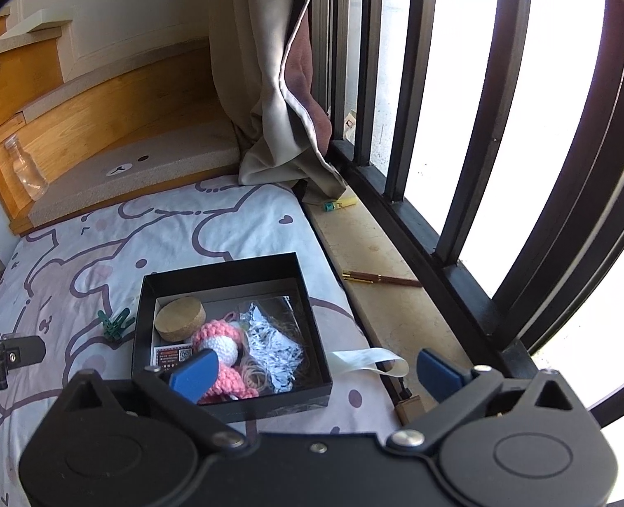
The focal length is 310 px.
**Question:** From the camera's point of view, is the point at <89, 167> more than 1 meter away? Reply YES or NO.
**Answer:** NO

